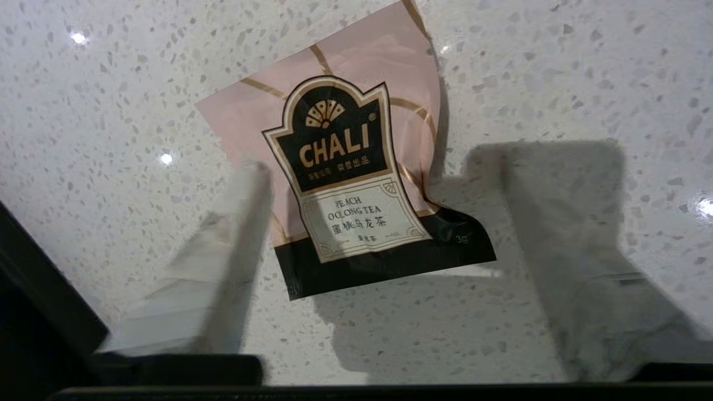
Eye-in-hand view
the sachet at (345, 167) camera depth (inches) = 5
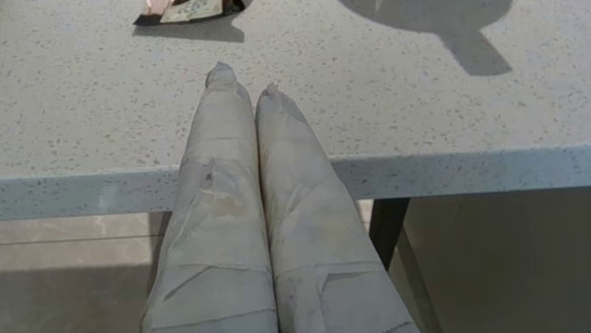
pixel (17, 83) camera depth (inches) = 14
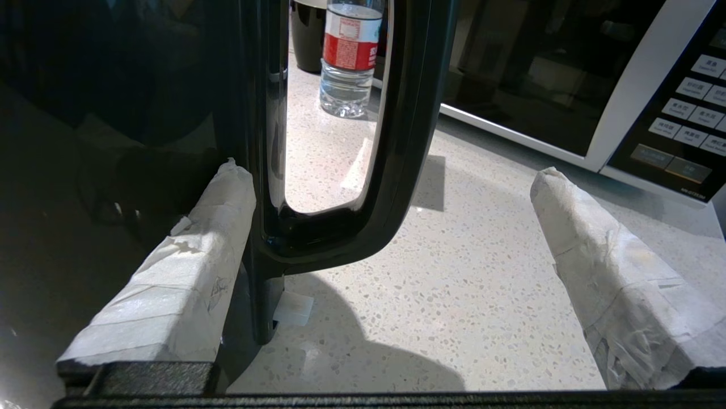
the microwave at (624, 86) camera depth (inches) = 13
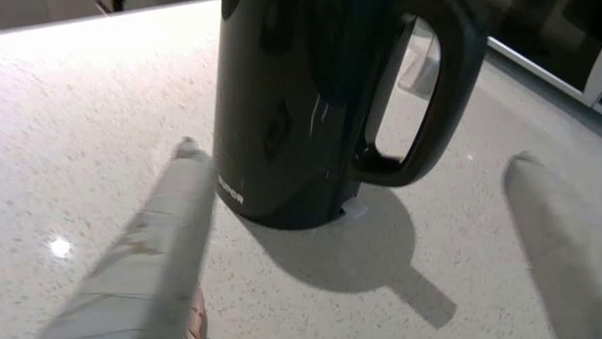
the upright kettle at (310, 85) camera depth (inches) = 12
